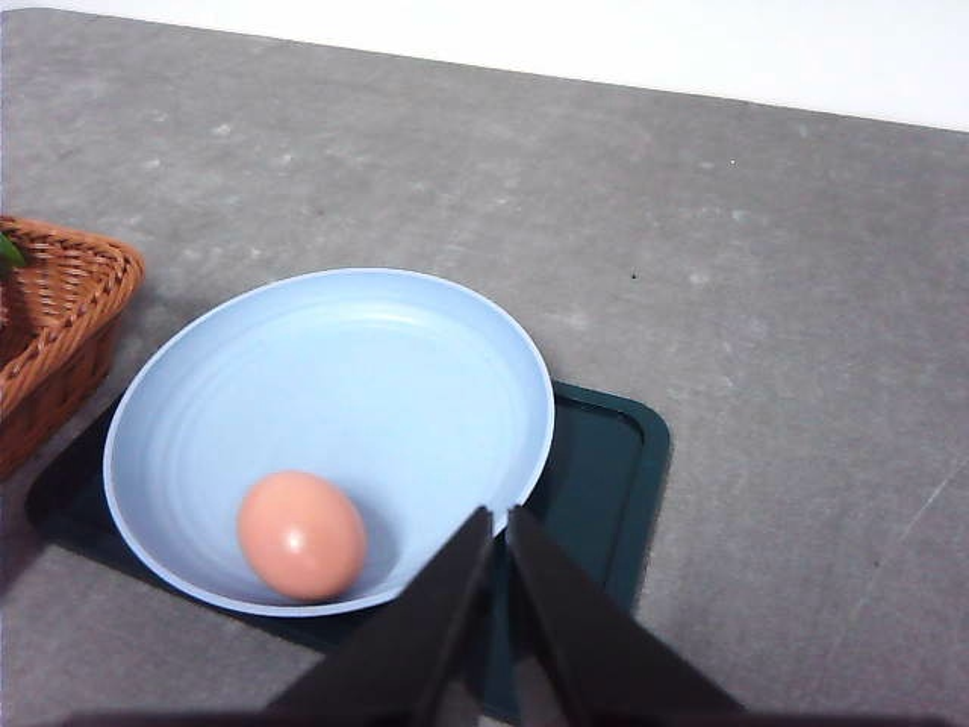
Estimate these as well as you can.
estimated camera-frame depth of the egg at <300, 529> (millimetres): 254
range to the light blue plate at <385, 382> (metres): 0.357
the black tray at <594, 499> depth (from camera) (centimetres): 31.1
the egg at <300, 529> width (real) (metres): 0.055
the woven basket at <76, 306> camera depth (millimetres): 319
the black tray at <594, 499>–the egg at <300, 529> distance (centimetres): 13.0
